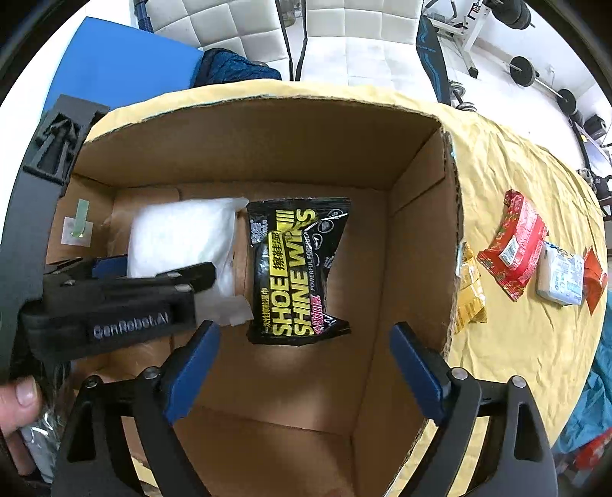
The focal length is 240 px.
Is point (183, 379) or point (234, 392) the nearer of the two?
point (183, 379)

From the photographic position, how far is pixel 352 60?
589 mm

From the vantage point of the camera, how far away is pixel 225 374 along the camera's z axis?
0.187 meters

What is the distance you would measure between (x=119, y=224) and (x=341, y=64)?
2.633 feet

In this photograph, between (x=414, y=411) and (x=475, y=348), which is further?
(x=475, y=348)

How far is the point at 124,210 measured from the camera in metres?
0.190

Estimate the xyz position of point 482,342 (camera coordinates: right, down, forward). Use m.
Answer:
(0.206, 0.099, 0.207)

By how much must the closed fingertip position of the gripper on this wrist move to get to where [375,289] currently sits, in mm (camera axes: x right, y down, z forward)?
(53, -11, 52)

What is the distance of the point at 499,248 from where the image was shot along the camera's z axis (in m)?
0.196

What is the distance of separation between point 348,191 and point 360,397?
17.9 centimetres

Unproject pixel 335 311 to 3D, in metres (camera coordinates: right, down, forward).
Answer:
(0.022, 0.042, 0.182)

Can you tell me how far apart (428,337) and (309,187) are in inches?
5.61

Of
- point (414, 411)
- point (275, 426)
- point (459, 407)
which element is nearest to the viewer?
point (459, 407)

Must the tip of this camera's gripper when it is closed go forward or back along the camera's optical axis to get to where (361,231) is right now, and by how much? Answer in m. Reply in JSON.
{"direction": "forward", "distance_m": 0.053}

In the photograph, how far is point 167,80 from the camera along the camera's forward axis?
1.505ft

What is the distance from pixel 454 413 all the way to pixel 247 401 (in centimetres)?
19.0

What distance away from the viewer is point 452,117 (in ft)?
0.681

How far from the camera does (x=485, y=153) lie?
0.683ft

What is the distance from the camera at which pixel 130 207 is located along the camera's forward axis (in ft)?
0.623

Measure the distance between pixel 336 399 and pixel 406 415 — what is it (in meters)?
0.100

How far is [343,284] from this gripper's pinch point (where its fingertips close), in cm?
6.2

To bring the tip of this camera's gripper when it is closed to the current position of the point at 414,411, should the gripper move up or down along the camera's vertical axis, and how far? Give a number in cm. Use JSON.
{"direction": "down", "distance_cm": 3.9}

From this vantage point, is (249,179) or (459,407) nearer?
(459,407)

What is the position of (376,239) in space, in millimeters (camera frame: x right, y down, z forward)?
(55, -15, 182)

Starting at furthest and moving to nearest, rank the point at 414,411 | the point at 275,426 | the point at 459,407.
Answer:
the point at 275,426 → the point at 414,411 → the point at 459,407

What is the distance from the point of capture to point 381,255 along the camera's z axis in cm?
18.1

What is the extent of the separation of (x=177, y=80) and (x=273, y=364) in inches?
31.59
